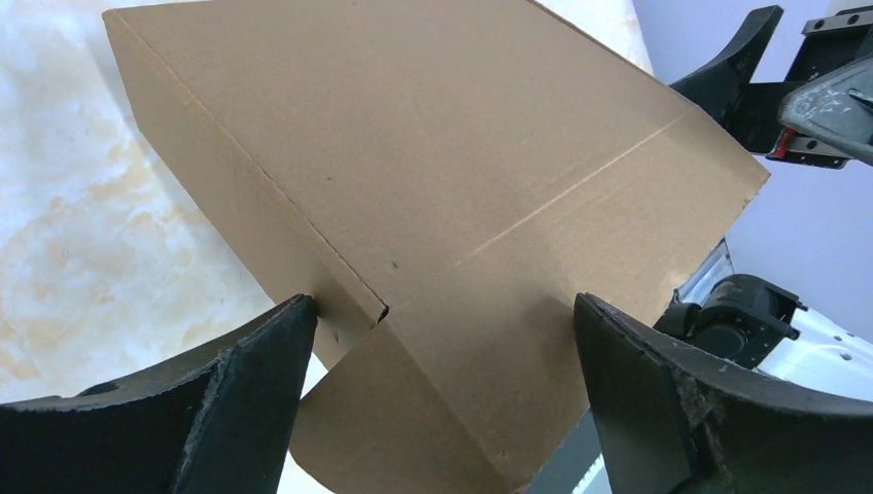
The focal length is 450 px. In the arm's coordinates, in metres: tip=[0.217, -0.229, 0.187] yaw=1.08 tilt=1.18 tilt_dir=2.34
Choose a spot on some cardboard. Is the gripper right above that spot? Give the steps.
Cardboard: pixel (444, 170)
Going straight down, the gripper lands at: (443, 304)
Error right in the image ≈ 0.003 m
Error up in the image ≈ 0.049 m
Image right, in the arm's axes = (cos(yaw), sin(yaw)) = (cos(1.08), sin(1.08)) = (0.471, 0.882)
Image up, in the arm's axes = (-sin(yaw), cos(yaw)) = (-0.882, 0.471)
Move = error right × image right + error up × image up = 0.003 × (0.471, 0.882) + 0.049 × (-0.882, 0.471) = (-0.042, 0.026) m
New position = tip + move = (0.217, -0.229) + (-0.042, 0.026) = (0.175, -0.203) m
Length of the move = √((-0.042)² + 0.026²) = 0.049 m
Lined up (within 0.02 m)? 0.049 ≥ 0.02, so no
